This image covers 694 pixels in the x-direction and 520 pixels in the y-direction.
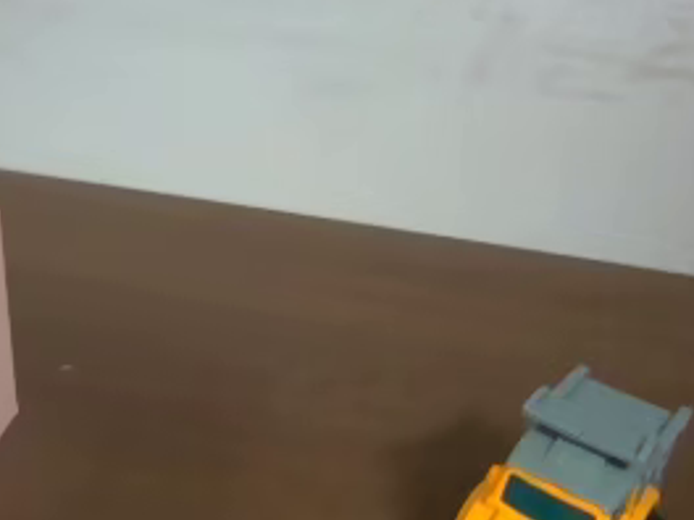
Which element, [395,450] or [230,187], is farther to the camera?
[230,187]

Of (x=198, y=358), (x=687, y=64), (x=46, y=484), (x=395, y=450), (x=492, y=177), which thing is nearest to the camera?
(x=46, y=484)

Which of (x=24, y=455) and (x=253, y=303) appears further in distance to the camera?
(x=253, y=303)

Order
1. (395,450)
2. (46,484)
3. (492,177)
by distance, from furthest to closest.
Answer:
1. (492,177)
2. (395,450)
3. (46,484)

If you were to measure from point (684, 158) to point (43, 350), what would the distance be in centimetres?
43.3

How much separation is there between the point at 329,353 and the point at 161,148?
0.809ft

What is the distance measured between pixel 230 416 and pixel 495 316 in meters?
0.197

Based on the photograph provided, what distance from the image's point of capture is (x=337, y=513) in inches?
14.04

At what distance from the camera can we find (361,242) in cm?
60.9

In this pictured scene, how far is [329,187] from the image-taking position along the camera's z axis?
2.078 ft

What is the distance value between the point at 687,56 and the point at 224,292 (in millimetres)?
328

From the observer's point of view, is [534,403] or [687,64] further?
[687,64]

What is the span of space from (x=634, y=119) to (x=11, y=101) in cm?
44.1

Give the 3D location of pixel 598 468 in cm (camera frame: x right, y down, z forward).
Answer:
(8.5, 7.2, 30.1)

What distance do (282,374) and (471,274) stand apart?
18.6 centimetres

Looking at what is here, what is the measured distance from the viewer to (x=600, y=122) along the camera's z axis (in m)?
0.598

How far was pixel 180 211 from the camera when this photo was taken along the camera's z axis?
0.617 meters

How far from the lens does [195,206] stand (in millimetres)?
630

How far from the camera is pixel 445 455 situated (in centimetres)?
40.4

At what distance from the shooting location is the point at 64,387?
16.02 inches

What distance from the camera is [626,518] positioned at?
30.2 centimetres

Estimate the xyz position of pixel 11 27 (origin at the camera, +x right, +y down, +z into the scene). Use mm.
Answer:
(-243, -168, 603)

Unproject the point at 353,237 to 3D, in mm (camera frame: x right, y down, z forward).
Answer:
(3, -15, 612)
